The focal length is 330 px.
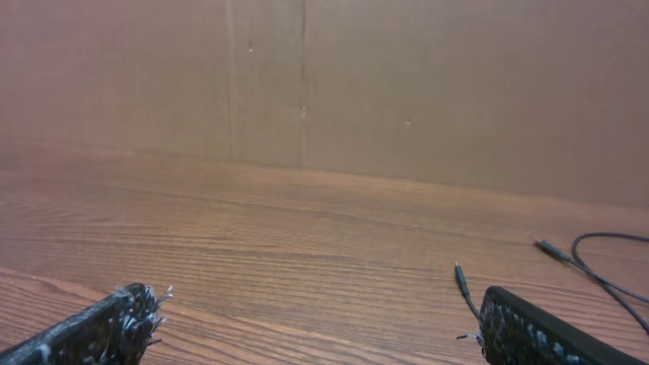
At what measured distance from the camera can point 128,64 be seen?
2.142ft

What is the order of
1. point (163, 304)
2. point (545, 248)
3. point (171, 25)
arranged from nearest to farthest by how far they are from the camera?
point (163, 304) → point (545, 248) → point (171, 25)

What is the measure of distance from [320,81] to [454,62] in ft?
0.738

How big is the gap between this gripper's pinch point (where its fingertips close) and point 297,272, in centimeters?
29.6

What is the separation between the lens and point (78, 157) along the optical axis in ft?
2.233

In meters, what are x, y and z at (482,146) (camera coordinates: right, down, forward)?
(0.280, -0.060, 0.572)

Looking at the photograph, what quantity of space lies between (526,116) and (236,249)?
0.501 metres

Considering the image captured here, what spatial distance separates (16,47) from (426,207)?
89.1 centimetres

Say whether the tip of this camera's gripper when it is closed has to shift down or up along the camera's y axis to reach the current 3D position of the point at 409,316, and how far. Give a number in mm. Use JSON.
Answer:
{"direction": "down", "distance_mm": 100}

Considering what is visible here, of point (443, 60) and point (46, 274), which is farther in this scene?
point (443, 60)

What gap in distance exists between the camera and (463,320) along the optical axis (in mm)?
322

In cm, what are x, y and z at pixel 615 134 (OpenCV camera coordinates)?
(47.0, -7.4, 52.2)

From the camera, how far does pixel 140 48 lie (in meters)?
0.635

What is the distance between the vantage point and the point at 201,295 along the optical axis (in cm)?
34.3

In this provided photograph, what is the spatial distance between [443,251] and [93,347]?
1.357 ft

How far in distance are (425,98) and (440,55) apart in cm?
7.2

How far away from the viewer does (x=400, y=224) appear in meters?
0.479

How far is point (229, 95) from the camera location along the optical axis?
63.4 centimetres

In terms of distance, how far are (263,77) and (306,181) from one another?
20.9 cm

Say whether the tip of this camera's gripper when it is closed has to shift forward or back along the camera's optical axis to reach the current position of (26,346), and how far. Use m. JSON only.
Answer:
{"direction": "back", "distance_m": 0.035}

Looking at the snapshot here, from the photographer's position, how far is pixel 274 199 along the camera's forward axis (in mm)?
541

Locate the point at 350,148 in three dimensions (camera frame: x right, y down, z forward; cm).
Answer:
(5.4, -6.1, 62.3)

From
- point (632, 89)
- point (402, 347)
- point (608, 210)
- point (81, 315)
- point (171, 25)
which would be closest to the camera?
point (81, 315)

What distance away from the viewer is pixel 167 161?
0.676 metres

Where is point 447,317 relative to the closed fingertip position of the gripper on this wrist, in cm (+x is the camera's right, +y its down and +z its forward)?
(12.5, 10.1, 23.0)

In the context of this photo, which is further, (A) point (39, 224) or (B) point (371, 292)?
(A) point (39, 224)

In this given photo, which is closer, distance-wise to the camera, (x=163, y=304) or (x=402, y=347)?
(x=402, y=347)
